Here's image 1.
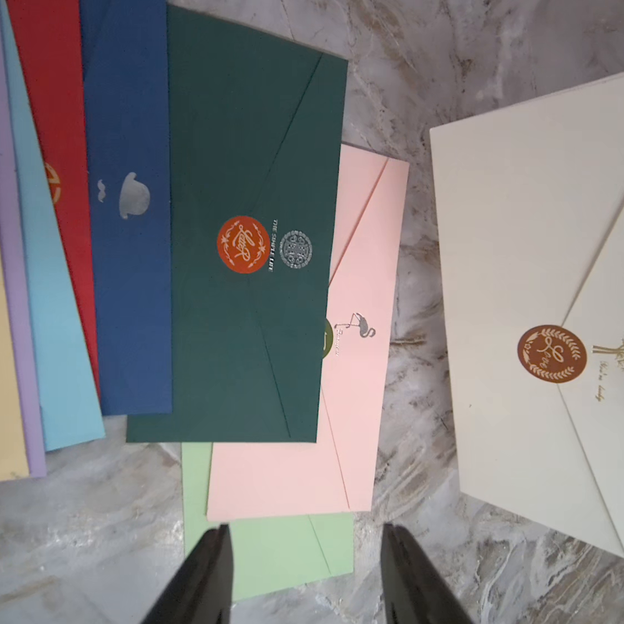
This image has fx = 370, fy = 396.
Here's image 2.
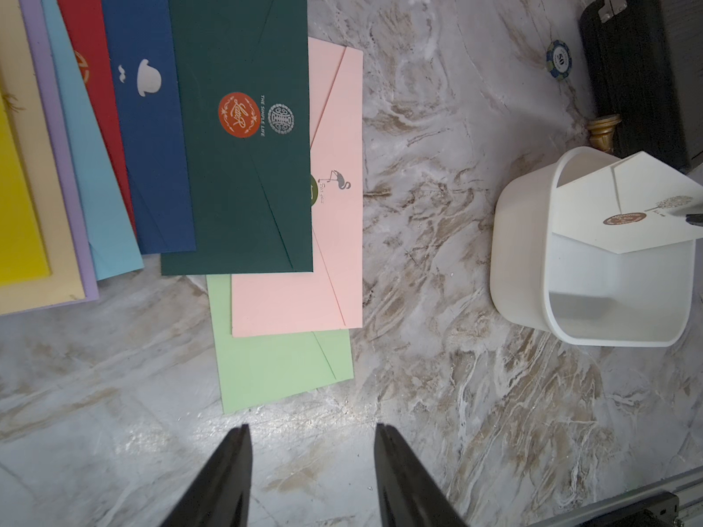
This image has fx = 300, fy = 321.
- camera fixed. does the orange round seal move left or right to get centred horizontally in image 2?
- right
